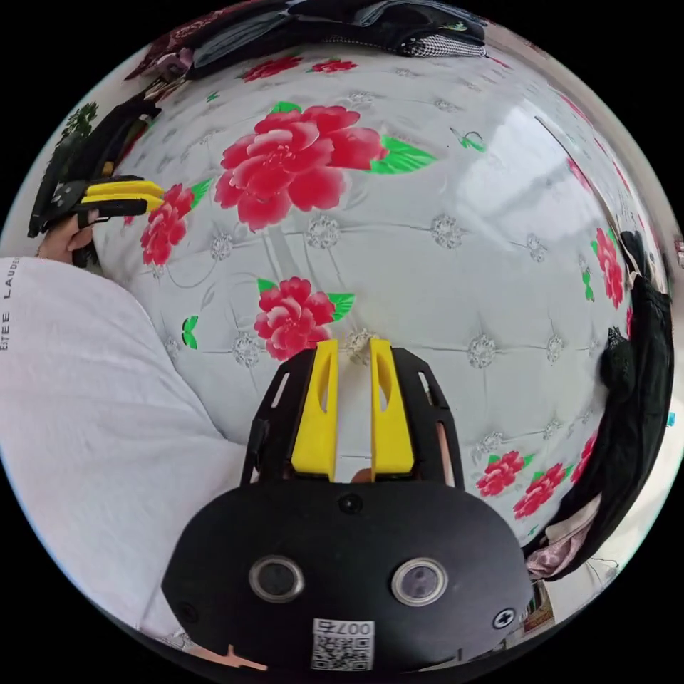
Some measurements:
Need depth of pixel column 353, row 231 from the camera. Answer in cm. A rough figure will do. Looks like 18 cm.
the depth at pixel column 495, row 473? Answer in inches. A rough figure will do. I'd estimate 8 in.
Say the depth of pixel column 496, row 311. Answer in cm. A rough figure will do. I'd estimate 18 cm.
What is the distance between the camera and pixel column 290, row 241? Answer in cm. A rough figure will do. 19 cm.
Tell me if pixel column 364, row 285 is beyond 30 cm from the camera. No
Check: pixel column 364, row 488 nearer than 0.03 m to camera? No
